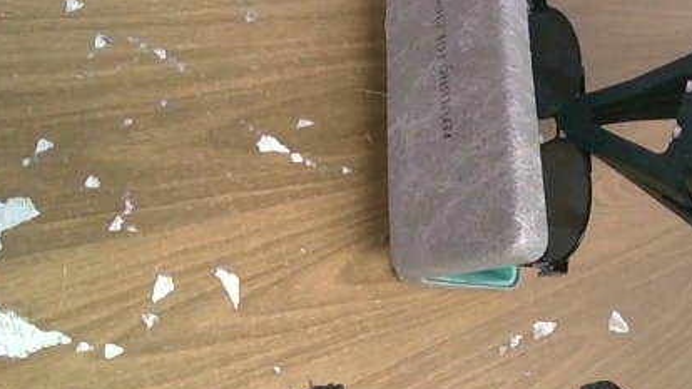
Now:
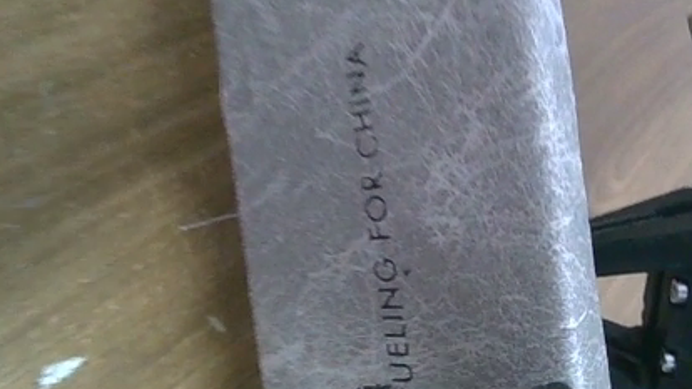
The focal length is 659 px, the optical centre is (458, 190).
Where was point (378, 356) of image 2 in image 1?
[437, 106]
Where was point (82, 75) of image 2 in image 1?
[329, 16]
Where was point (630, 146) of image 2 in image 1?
hidden
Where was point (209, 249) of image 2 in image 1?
[368, 103]
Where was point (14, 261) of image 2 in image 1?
[296, 74]
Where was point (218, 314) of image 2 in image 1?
[369, 133]
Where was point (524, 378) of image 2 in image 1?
[491, 92]
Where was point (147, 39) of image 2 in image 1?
[356, 10]
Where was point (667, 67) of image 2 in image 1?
out of view
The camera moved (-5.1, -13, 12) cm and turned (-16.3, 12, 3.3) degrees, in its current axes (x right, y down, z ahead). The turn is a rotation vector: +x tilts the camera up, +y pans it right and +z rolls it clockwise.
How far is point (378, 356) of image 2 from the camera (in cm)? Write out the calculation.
In image 1: (437, 106)
Lens distortion: small
With the camera's turn undone = (437, 106) rotated by (16.3, -12, -3.3) degrees = (276, -98)
Shift in y = -98 − 356 = -454 px
Pixels from centre = -98 − 190 = -288 px
Depth = (focal length × move down − pixels from centre × move ahead) ÷ shift = (659 × (-13) − (-288) × 12) ÷ (-454) = (-8567 − (-3456)) ÷ (-454) = -5111 ÷ (-454) = 11.3 cm
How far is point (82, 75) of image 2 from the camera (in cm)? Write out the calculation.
In image 1: (329, 16)
Lens distortion: small
With the camera's turn undone = (329, 16) rotated by (16.3, -12, -3.3) degrees = (129, -217)
Shift in y = -217 − 75 = -292 px
Pixels from centre = -217 − 190 = -407 px
Depth = (focal length × move down − pixels from centre × move ahead) ÷ shift = (659 × (-13) − (-407) × 12) ÷ (-292) = (-8567 − (-4884)) ÷ (-292) = -3683 ÷ (-292) = 12.6 cm
